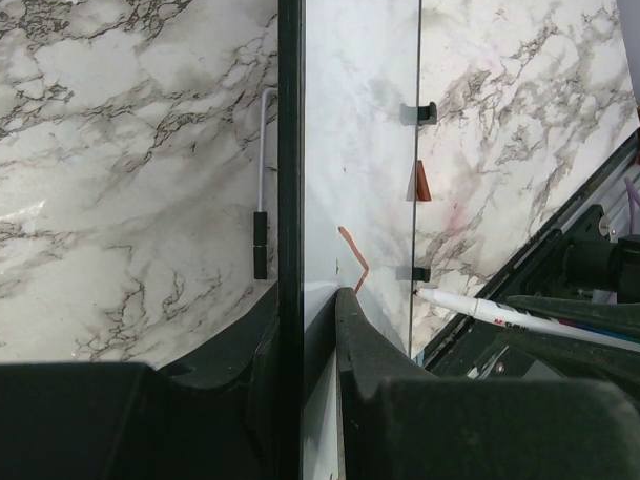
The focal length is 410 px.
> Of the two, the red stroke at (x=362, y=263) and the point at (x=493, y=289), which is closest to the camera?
Going with the red stroke at (x=362, y=263).
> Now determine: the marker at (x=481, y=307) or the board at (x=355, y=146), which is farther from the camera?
The marker sits farther back.
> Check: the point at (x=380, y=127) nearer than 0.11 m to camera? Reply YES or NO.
NO
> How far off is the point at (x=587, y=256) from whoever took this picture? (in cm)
It's about 51.2 cm away.
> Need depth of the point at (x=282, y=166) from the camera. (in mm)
Somewhere near 103 mm.
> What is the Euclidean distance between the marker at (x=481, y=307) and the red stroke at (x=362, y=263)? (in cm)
My estimate is 6.7 cm.
